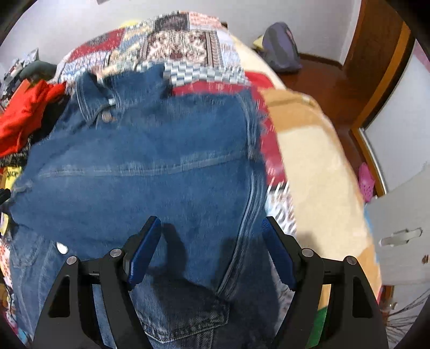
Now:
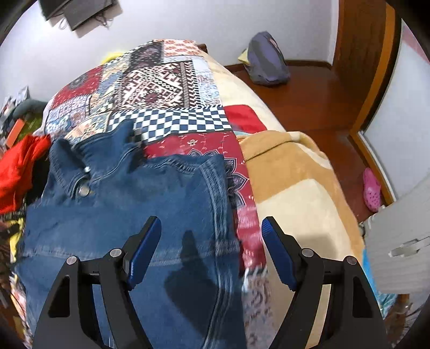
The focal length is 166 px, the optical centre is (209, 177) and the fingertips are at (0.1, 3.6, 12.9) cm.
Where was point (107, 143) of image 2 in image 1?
[137, 79]
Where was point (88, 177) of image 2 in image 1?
[112, 106]
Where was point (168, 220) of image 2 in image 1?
[197, 134]
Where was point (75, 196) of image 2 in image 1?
[97, 121]
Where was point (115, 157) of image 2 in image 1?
[145, 91]
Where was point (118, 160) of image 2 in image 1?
[147, 94]
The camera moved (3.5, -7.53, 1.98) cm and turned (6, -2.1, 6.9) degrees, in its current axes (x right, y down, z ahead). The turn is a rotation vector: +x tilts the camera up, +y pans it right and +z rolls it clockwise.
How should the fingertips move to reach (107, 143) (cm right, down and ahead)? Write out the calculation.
In image 1: (137, 79)
Lens distortion: too large to triangulate
Estimated depth ≈ 23.2 cm
Right of the camera ≈ -16.8 cm
Down from the camera ≈ -5.6 cm
From the fingertips = (right, down, depth) − fingertips = (-16.8, -5.6, 23.2) − (0.1, 3.6, 12.9) = (-16.9, -9.2, 10.3) cm
Between the fingers? no
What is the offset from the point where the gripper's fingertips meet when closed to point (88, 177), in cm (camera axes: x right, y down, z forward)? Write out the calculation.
In image 1: (112, 106)
Lens distortion: too large to triangulate
Estimated depth ≈ 22.1 cm
Right of the camera ≈ -20.1 cm
Down from the camera ≈ 0.1 cm
From the fingertips = (right, down, depth) − fingertips = (-20.1, 0.1, 22.1) − (0.1, 3.6, 12.9) = (-20.2, -3.5, 9.2) cm
Between the fingers? no
